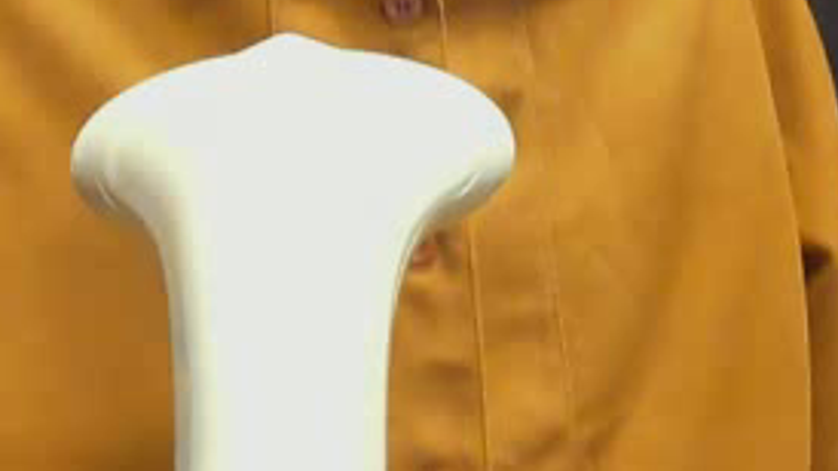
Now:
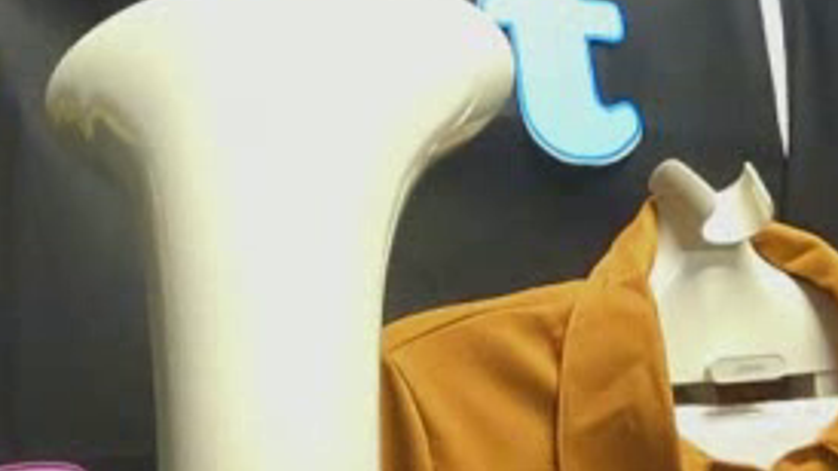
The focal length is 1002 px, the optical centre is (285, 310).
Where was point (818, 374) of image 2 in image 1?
out of view
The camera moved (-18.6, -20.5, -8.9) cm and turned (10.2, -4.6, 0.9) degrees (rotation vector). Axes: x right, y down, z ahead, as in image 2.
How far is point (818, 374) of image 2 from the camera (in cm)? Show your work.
In image 1: out of view, so can't triangulate
Depth by eye ≈ 49.3 cm
